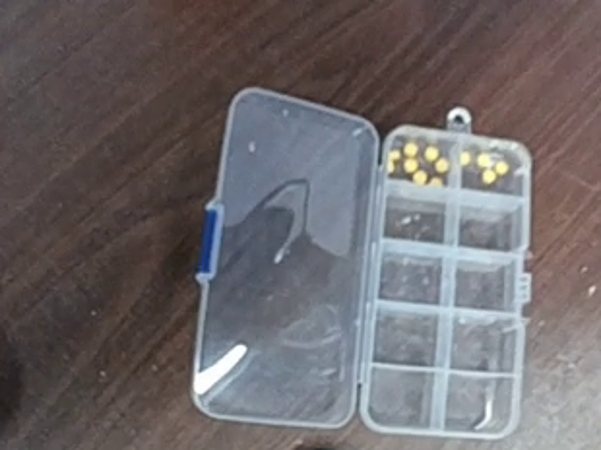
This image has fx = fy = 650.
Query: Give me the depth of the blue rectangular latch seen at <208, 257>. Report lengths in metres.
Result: The camera is 0.235 metres from the blue rectangular latch seen at <208, 257>.
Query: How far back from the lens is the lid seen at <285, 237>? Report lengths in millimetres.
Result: Close to 262 millimetres.
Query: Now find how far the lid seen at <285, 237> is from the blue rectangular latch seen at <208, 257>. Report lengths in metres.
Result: About 0.038 metres apart.
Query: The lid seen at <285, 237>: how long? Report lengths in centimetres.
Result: Roughly 12.8 centimetres.
